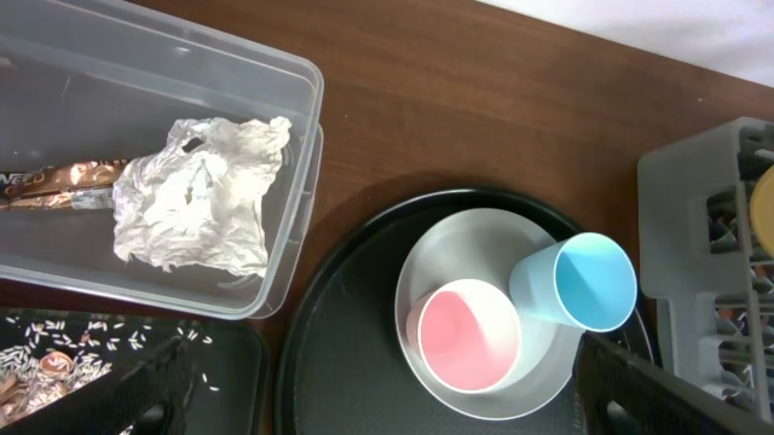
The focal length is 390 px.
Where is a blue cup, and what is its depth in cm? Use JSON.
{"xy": [594, 284], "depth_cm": 34.5}
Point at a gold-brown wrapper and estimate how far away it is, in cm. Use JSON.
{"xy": [61, 183], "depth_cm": 29.4}
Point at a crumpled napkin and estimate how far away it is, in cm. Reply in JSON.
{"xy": [198, 192], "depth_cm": 29.3}
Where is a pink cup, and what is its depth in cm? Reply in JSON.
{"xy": [466, 336], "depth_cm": 29.0}
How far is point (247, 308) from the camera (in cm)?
31.1
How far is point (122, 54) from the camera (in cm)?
32.2
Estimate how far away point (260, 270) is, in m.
0.323
